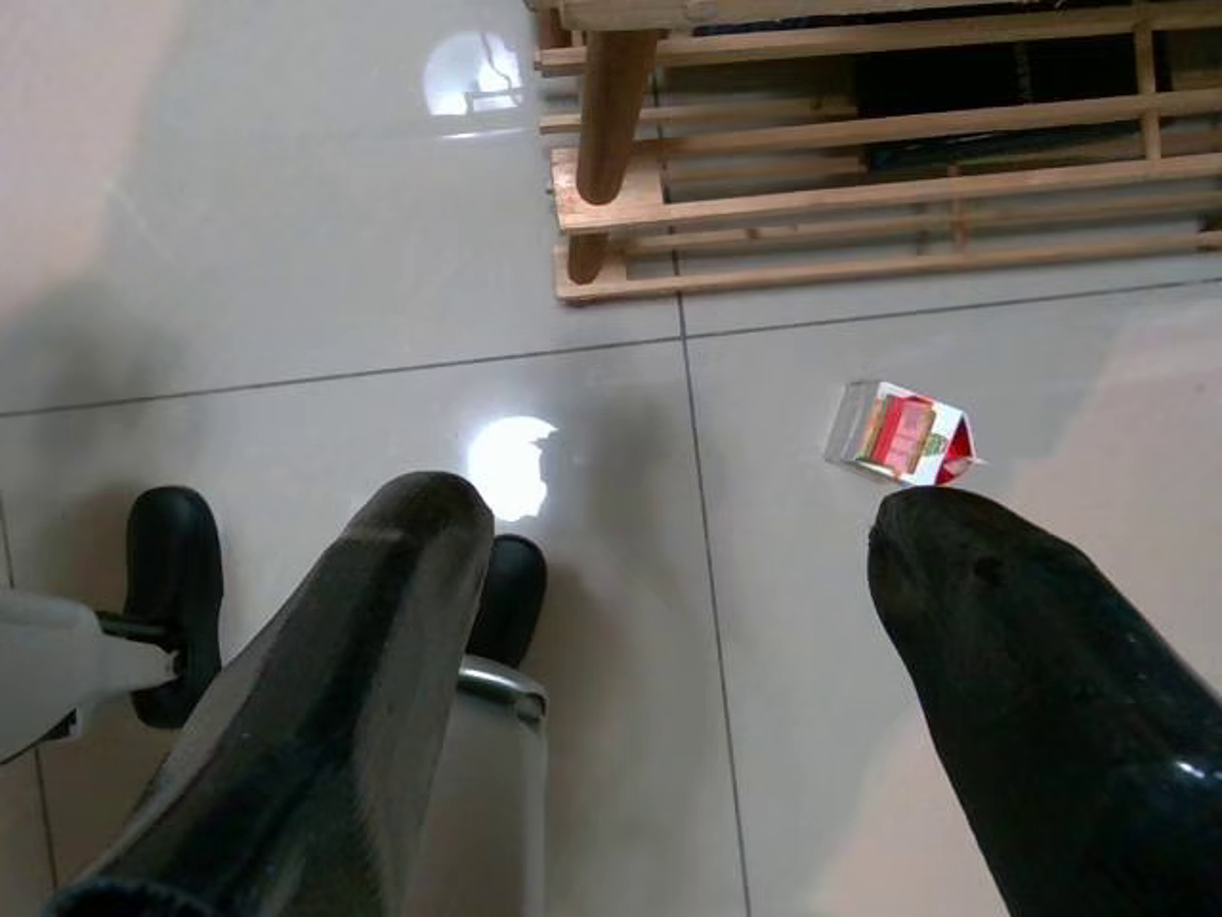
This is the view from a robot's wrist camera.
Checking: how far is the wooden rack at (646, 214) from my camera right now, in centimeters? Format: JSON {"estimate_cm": 39.6}
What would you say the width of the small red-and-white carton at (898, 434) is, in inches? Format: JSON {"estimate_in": 2.8}
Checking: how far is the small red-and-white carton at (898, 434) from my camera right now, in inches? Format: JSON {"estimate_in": 23.4}
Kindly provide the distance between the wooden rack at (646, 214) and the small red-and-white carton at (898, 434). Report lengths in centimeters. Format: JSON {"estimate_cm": 30.7}
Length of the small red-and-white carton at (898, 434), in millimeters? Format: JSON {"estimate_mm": 117}
